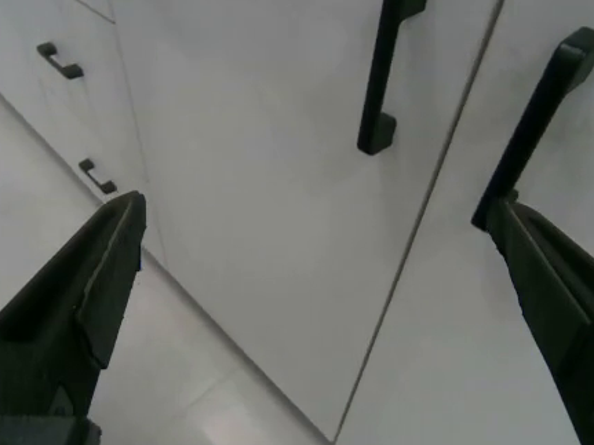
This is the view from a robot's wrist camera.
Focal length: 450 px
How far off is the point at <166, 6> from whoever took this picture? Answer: 38.7 centimeters or so.
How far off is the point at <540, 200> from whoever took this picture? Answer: 22.7 centimeters or so.
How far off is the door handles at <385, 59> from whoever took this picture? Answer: 22.9 centimeters or so.
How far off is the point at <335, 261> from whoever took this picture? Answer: 37.3 centimeters or so.
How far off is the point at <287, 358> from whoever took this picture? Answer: 53.6 centimeters or so.
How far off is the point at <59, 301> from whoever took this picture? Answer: 8.7 centimeters or so.
